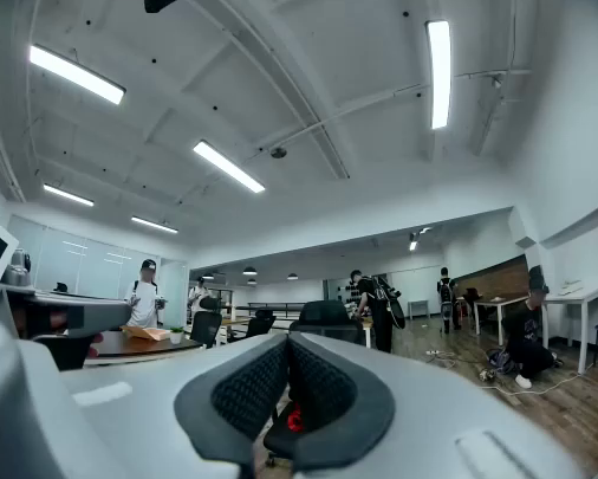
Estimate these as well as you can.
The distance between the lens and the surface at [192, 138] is 98.9 in.
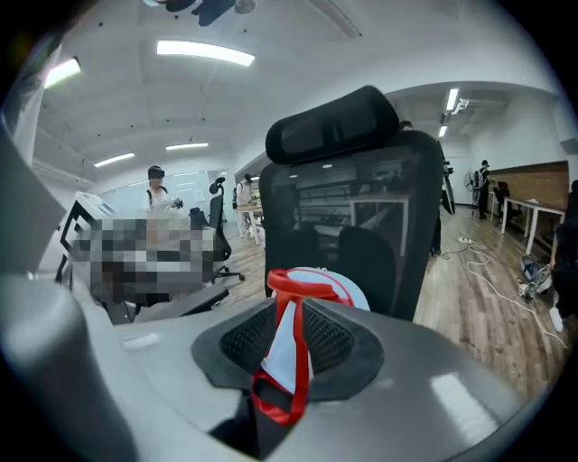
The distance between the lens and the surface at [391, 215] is 9.7 in.
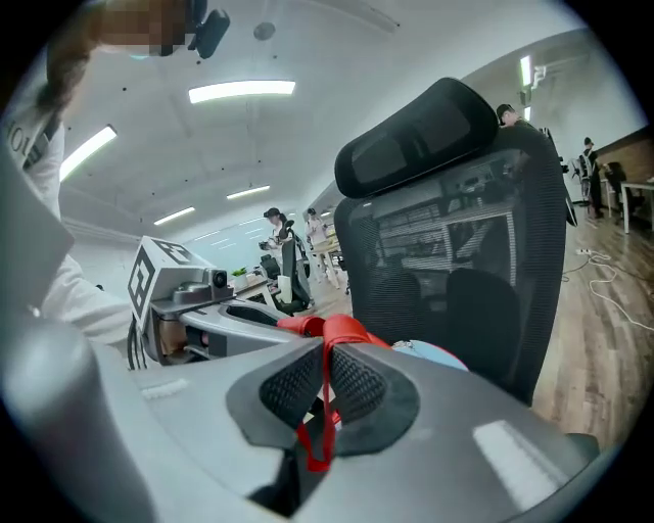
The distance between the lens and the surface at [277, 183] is 201.7 in.
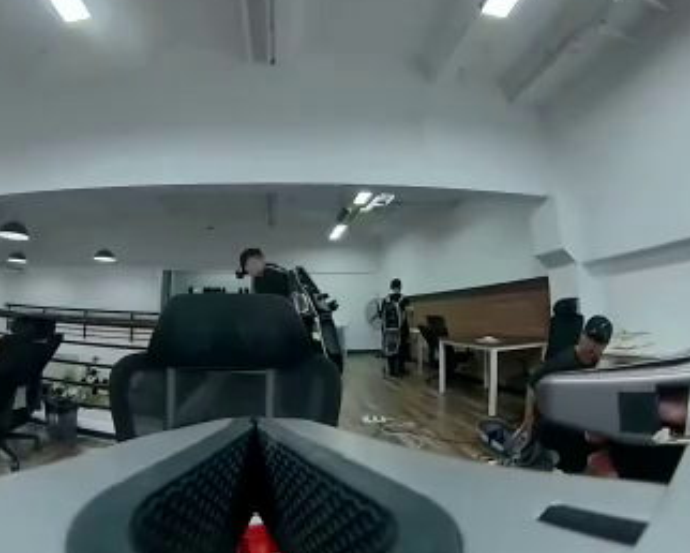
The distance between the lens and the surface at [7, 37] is 59.4 in.
